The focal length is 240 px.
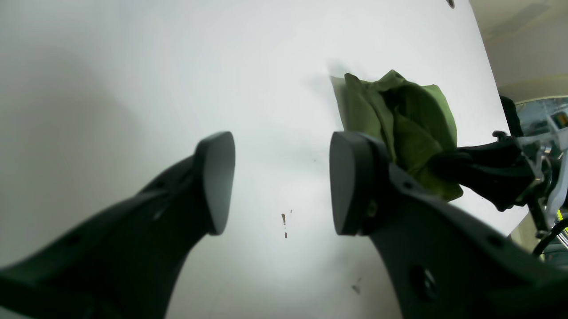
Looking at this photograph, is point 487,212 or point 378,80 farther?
point 487,212

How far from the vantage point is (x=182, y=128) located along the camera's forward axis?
200 mm

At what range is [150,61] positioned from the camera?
19.8 centimetres

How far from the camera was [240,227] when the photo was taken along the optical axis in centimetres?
20.8

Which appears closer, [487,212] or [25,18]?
[25,18]

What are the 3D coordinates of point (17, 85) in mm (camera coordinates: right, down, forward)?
(-174, -49, 151)

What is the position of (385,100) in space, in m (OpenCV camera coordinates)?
(0.140, -0.088, 0.347)

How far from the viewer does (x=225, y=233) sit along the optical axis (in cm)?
20.1

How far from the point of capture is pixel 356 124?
0.308 m

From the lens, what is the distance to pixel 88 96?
0.170 metres

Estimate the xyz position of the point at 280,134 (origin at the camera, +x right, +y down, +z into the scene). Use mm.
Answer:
(-8, -29, 251)

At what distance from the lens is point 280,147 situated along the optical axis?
0.247m

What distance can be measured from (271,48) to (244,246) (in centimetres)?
20.9

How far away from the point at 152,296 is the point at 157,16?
232 millimetres

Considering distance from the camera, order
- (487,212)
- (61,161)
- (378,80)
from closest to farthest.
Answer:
1. (61,161)
2. (378,80)
3. (487,212)

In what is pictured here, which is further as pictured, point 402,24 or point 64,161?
point 402,24

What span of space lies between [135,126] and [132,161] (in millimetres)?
27

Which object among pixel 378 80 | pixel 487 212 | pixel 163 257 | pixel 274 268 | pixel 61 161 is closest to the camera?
pixel 163 257

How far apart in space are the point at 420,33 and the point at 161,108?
0.510 metres

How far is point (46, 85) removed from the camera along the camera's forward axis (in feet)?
0.522

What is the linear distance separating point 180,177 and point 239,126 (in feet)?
0.490

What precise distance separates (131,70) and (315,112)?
0.182 metres

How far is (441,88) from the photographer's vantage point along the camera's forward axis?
18.56 inches
